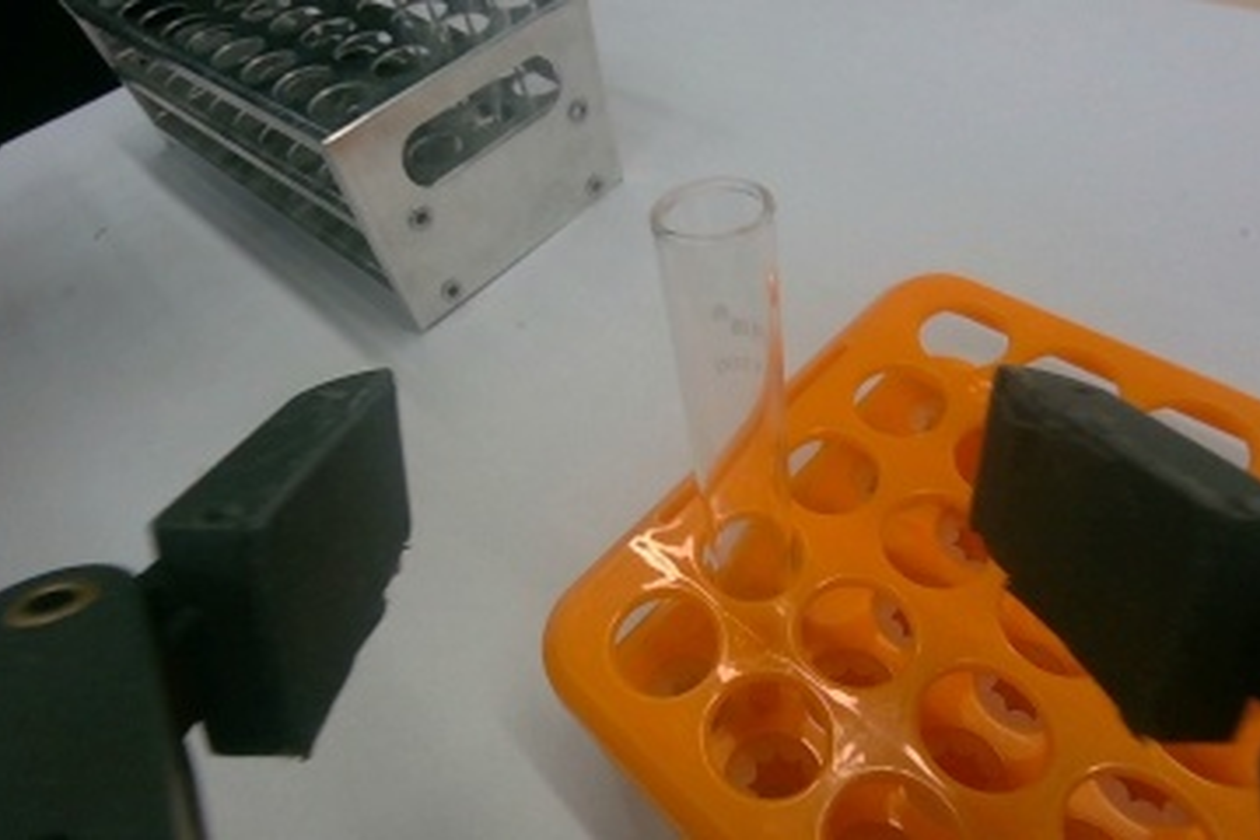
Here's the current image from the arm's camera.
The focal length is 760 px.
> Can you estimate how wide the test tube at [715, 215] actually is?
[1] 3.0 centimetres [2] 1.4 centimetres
2
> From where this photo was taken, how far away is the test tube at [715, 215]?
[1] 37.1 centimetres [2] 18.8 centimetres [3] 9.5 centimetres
3
